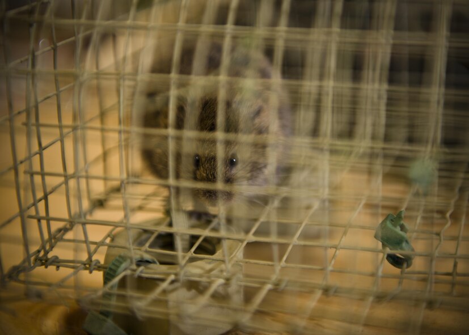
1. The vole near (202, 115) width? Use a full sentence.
The width of the vole near (202, 115) is 5.0 centimetres.
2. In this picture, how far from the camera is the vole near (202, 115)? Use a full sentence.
The vole near (202, 115) sits 23.9 centimetres from the camera.
